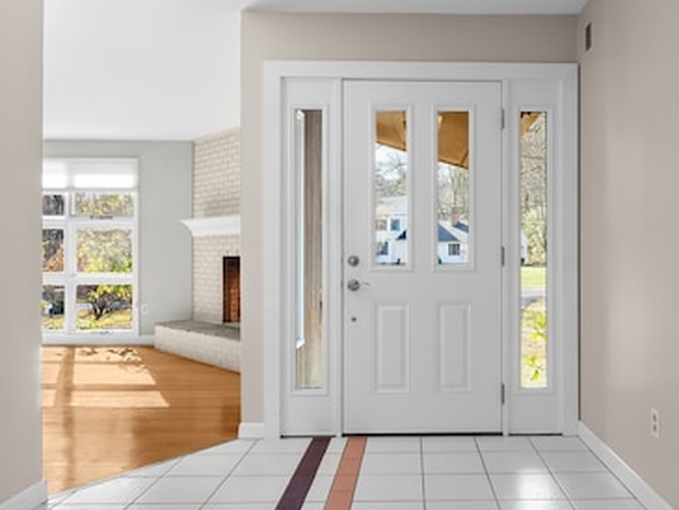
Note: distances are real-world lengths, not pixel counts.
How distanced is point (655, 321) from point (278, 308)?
2103mm

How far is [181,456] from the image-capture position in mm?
3751

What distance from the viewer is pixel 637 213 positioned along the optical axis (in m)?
2.90

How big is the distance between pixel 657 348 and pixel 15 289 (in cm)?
266

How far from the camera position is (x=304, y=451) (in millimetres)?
3741

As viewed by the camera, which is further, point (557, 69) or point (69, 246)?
point (69, 246)

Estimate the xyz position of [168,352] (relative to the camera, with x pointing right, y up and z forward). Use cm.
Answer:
(-195, -113, 803)

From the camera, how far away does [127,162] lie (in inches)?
344

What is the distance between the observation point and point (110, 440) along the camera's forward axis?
4.14 metres

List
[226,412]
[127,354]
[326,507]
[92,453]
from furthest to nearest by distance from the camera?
[127,354]
[226,412]
[92,453]
[326,507]

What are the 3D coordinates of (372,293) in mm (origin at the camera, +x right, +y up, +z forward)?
(206, -227, 3998)

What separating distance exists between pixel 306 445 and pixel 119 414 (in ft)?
5.47

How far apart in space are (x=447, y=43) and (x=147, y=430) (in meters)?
3.02

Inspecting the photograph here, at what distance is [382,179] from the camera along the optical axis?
4.02 metres

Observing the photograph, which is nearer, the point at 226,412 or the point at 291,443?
the point at 291,443

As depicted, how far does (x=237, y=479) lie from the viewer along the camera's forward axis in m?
3.32

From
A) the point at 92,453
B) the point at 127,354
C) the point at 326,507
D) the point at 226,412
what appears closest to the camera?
the point at 326,507

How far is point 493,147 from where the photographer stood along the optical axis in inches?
155

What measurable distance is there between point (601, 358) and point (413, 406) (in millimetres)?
1146

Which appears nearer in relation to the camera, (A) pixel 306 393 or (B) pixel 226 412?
(A) pixel 306 393

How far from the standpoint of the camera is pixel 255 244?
401cm

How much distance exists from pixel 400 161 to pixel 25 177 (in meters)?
1.98

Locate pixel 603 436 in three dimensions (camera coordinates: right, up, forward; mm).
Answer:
(1387, -953, 3396)
